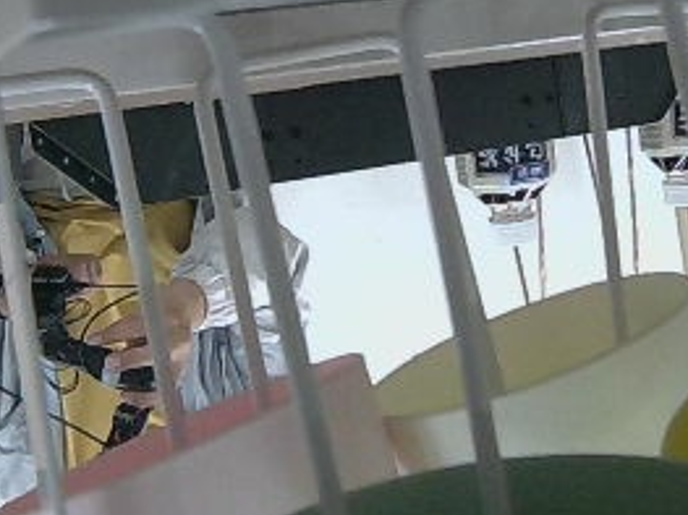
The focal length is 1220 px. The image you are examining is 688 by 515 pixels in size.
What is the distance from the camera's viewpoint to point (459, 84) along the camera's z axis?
2.153ft

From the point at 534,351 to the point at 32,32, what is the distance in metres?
0.18

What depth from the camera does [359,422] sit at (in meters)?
0.23

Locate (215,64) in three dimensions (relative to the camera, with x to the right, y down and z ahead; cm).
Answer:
(-1.6, -2.4, 14.8)

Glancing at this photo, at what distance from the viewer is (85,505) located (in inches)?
7.90

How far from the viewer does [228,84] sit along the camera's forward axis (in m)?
0.15

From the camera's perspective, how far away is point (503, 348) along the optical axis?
0.28m

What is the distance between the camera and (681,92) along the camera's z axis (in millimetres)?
173

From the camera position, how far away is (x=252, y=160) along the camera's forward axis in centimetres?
15.0

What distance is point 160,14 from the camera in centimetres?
11.8

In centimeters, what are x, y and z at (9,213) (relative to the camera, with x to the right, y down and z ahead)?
(-4.9, -0.7, 18.0)

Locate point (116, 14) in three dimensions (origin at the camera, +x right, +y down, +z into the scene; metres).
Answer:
(-0.022, -0.023, 0.117)

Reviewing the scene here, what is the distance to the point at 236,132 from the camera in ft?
0.49
